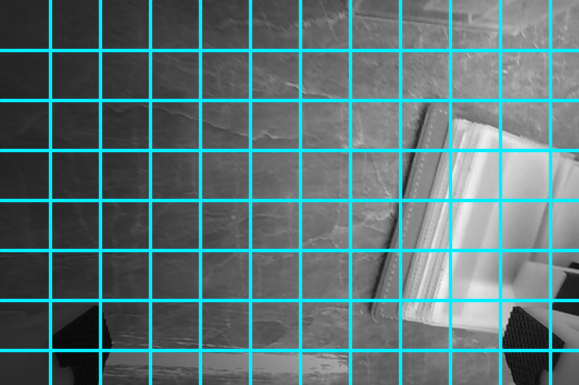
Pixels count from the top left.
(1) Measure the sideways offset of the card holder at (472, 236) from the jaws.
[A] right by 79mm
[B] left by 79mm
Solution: A
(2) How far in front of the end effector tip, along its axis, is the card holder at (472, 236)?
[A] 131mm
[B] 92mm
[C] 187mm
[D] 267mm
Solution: B
